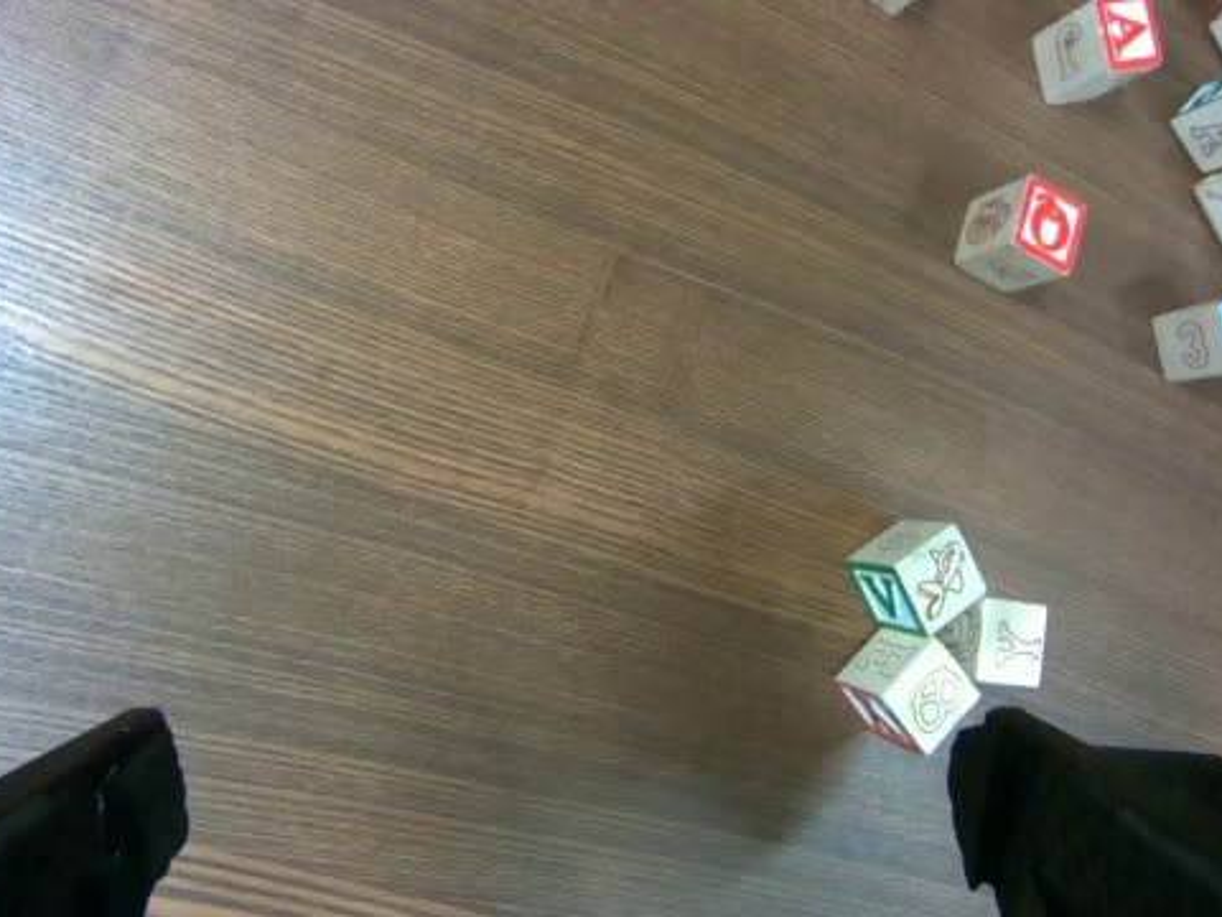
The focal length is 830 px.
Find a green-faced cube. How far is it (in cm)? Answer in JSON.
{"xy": [915, 571], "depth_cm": 28.3}
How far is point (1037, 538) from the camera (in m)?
0.338
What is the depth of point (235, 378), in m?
0.247
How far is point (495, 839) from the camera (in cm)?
26.6
